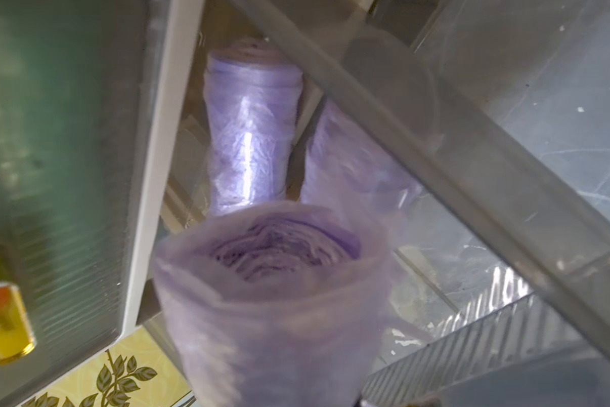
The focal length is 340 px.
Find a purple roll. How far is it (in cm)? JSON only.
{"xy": [254, 83], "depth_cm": 11.8}
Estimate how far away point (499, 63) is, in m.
0.171
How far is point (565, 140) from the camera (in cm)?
16.5
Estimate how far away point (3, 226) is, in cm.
8.6
